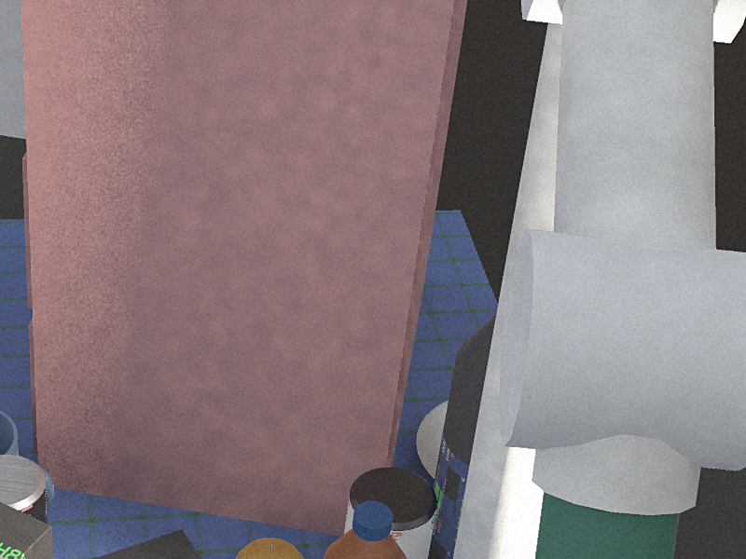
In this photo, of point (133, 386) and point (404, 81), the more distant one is point (133, 386).
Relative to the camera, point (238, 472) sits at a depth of 1.37m.
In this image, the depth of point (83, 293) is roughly 1.28m.
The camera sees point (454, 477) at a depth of 1.29m.
